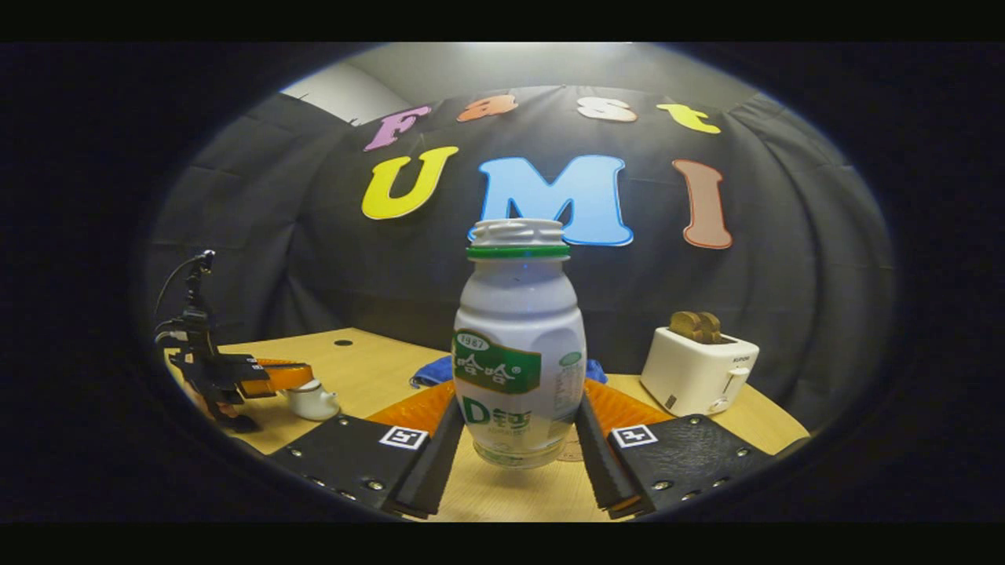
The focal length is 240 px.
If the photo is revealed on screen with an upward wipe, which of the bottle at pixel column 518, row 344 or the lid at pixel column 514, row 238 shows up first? the bottle
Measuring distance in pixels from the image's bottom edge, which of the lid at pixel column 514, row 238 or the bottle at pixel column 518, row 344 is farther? the lid
